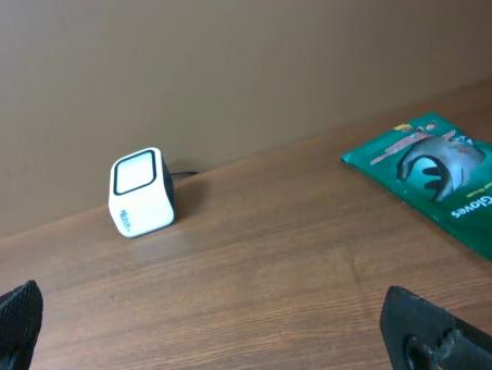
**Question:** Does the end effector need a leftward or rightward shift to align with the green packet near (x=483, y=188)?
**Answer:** That's right.

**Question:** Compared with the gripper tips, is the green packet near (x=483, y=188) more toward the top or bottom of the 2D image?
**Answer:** The green packet near (x=483, y=188) is nearer the top of the 2D image than the gripper tips.

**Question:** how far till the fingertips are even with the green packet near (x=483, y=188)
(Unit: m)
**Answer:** 0.226 metres or so.

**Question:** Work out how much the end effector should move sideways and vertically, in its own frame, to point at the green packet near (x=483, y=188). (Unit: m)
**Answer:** The gripper should go 0.258 metres right and 0.081 metres down.

